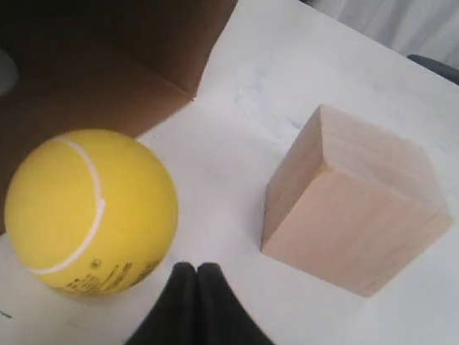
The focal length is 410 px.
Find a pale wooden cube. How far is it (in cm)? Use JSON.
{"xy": [354, 211], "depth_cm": 17.4}
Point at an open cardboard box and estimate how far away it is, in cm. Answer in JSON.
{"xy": [49, 101], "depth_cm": 22.4}
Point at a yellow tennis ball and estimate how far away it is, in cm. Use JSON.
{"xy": [91, 212], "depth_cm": 11.5}
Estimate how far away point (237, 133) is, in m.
0.279
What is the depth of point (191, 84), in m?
0.280
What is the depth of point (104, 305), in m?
0.153
